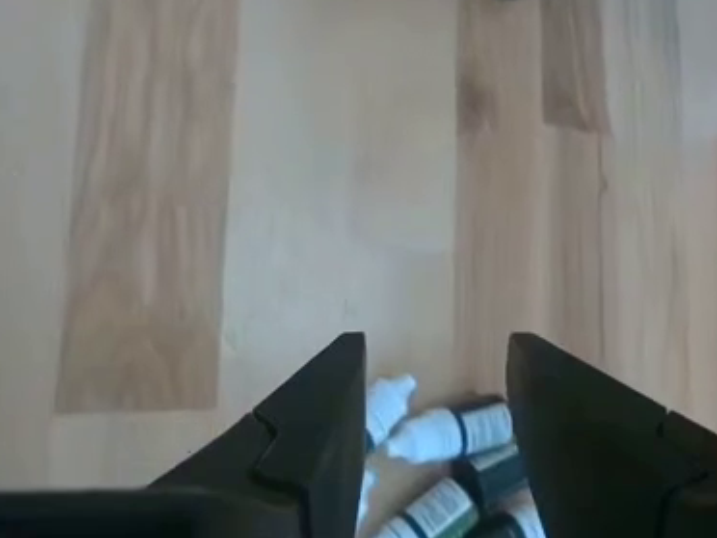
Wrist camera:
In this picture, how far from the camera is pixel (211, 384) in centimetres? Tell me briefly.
The depth is 20.1 centimetres.
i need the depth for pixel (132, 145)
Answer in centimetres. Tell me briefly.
Estimated at 19.6 centimetres.
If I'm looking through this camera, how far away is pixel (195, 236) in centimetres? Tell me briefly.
That's 20.2 centimetres.
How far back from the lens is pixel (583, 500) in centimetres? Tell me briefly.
7.6 centimetres from the camera.
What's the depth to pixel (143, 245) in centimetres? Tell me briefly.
The depth is 19.5 centimetres.
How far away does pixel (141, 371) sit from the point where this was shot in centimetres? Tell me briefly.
19.3 centimetres, roughly.
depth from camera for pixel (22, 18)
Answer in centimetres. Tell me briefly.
Around 18.5 centimetres.
